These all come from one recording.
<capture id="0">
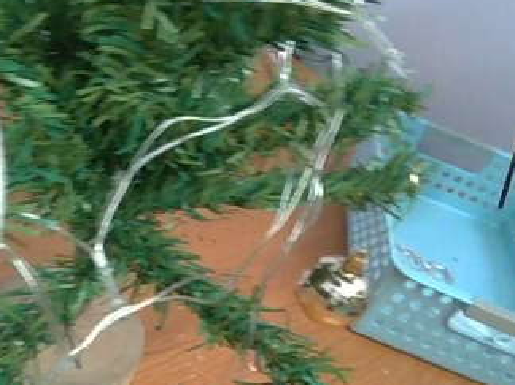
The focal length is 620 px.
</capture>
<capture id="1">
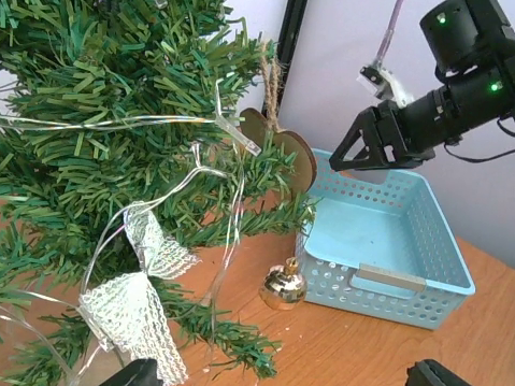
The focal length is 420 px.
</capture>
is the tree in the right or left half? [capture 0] Left.
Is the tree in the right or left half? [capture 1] Left.
